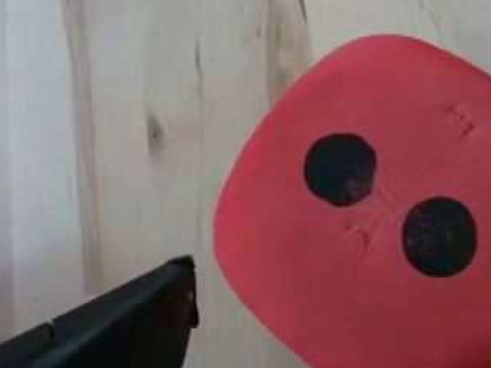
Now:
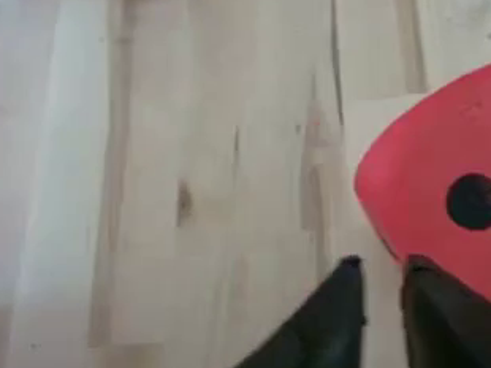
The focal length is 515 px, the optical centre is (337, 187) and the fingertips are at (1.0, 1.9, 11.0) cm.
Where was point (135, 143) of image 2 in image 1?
[98, 82]
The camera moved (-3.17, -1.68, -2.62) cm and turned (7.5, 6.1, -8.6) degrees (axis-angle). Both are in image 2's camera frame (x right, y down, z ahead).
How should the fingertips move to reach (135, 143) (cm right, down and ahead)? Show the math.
Match in image 1: (98, 82)
Lens distortion: small
Corrected for the turn = (98, 82) rotated by (-7.5, -6.1, 8.6) degrees = (49, 107)
Disparity in x = 49 - 135 = -86 px
Pixels from centre = 49 - 337 = -288 px
Depth = (focal length * move right - pixels from centre * move ahead) / disparity = (515 * (-3.17) - (-288) * (-2.62)) / (-86) = (-1632.55 - 754.56) / (-86) = -2387.11 / (-86) = 27.8 cm
Right of the camera = (x - centre x) * depth / focal length = (135 - 337) * 27.8 / 515 = -10.9 cm
Down from the camera = (y - centre y) * depth / focal length = (143 - 187) * 27.8 / 515 = -2.4 cm
From the fingertips = (right, down, depth) - fingertips = (-10.9, -2.4, 27.8) - (1.0, 1.9, 11.0) = (-11.9, -4.3, 16.8) cm
Between the fingers? no
